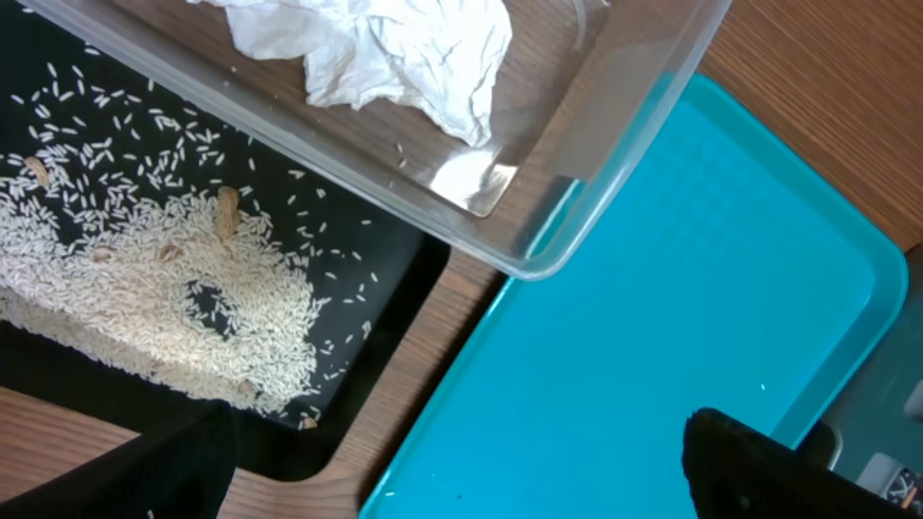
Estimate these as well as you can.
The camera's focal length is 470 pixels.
How far is the white napkin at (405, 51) beyond where the jaws currently end, along the gripper axis, in centimeters? Return JSON.
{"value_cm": 21.6}

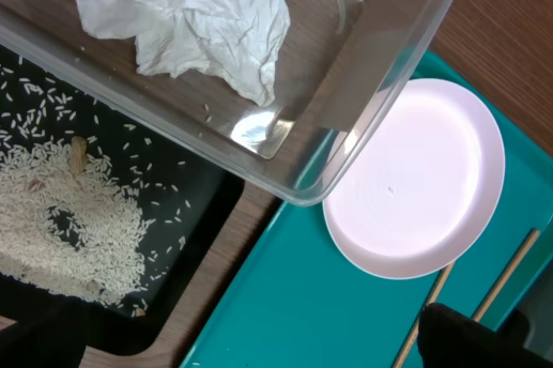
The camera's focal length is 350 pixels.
How far is the white napkin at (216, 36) beyond where the jaws currently end, along the gripper axis, in centimeters? Return JSON.
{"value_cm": 21.7}

